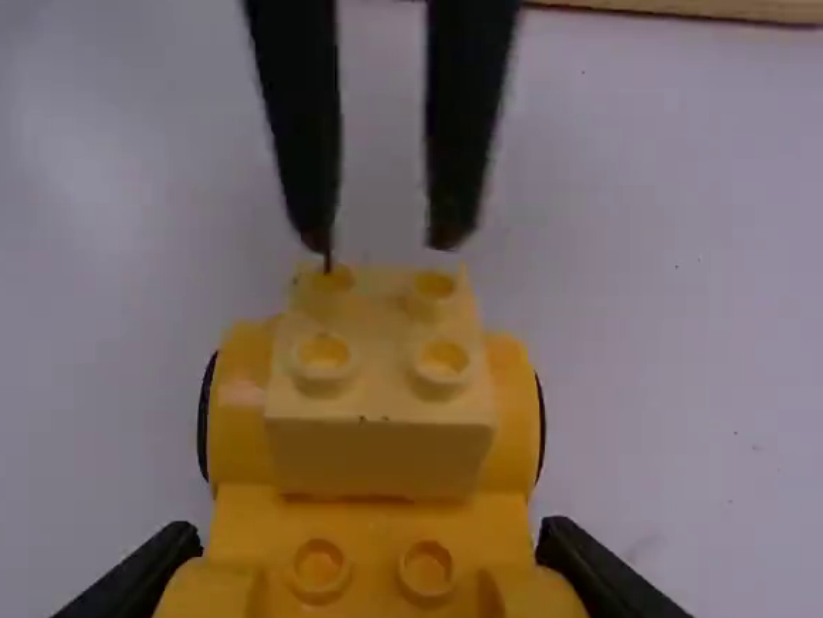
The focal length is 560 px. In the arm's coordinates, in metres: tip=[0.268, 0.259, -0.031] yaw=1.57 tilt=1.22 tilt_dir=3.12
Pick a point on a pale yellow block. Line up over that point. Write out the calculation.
Pale yellow block: pixel (380, 453)
Spot straight below the gripper: (374, 551)
Offset right in the picture ≈ -0.001 m
Offset up in the picture ≈ 0.005 m
Picture right, in the arm's axes = (cos(yaw), sin(yaw)) = (cos(1.57), sin(1.57)) = (0.001, 1.000)
Picture up, in the arm's axes = (-sin(yaw), cos(yaw)) = (-1.000, 0.001)
Move = offset right * picture right + offset up * picture up = -0.001 * (0.001, 1.000) + 0.005 * (-1.000, 0.001) = (-0.005, -0.001) m
Target = tip + move = (0.268, 0.259) + (-0.005, -0.001) = (0.263, 0.258) m
Distance to move = sqrt((-0.005)^2 + (-0.001)^2) = 0.005 m
Lined up to begin with (within 0.02 m)? 0.005 < 0.02, so yes
